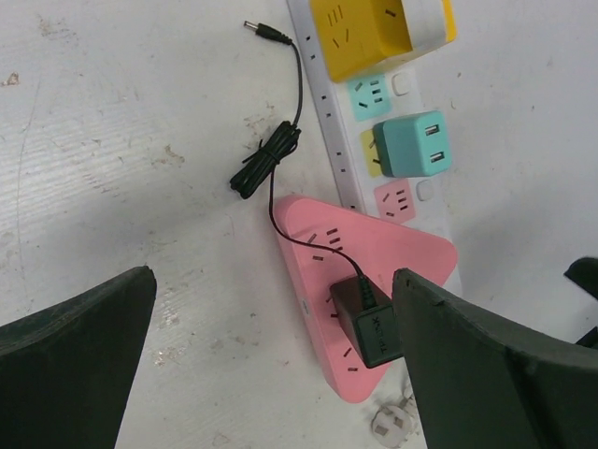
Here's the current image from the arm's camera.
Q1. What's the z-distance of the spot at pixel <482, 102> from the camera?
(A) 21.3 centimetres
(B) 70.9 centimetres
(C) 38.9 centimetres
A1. (C)

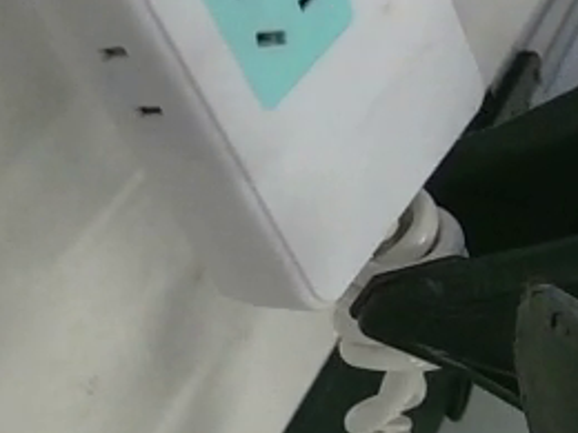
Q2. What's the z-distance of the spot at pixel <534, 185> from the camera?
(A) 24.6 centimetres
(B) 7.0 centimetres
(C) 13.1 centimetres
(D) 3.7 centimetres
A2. (A)

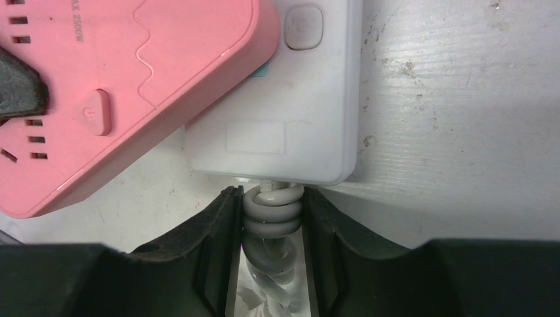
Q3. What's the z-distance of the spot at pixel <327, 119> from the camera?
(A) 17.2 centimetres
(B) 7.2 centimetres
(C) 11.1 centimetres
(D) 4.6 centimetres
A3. (C)

